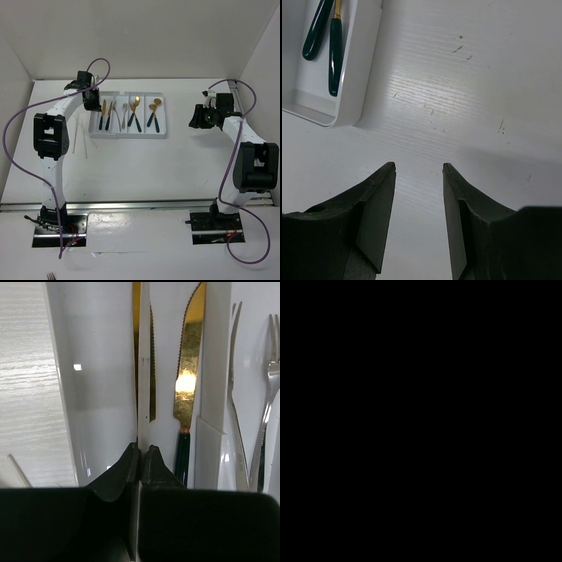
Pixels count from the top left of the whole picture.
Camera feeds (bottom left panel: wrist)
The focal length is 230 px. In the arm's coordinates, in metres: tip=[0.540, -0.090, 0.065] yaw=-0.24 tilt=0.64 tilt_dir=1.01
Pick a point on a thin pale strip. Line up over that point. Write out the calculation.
Thin pale strip: at (143, 370)
Going straight down, the gripper lands at: (133, 430)
Error right in the image ≈ 0.007 m
Error up in the image ≈ 0.049 m
Image right, in the arm's axes = (cos(yaw), sin(yaw)) = (cos(-0.24), sin(-0.24)) = (0.971, -0.238)
Image up, in the arm's axes = (-sin(yaw), cos(yaw)) = (0.238, 0.971)
Move = error right × image right + error up × image up = 0.007 × (0.971, -0.238) + 0.049 × (0.238, 0.971) = (0.018, 0.046) m
New position = tip + move = (0.540, -0.090) + (0.018, 0.046) = (0.558, -0.044) m
Distance to move = √(0.018² + 0.046²) = 0.049 m
Lined up before the move (within 0.02 m)? 0.049 ≥ 0.02, so no
